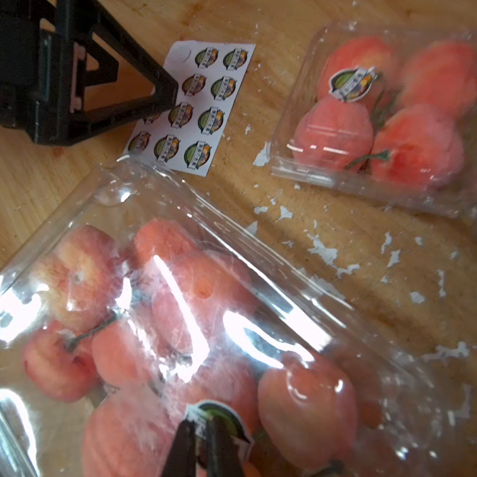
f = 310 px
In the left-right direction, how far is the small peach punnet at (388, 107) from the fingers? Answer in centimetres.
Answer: right: 9.6 cm
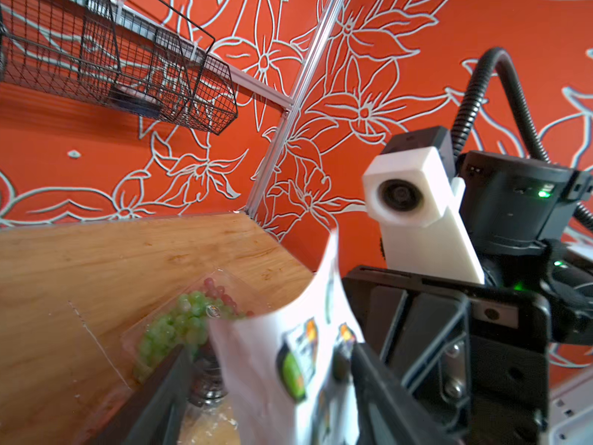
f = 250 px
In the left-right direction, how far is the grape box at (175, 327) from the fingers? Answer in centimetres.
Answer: left: 12.6 cm
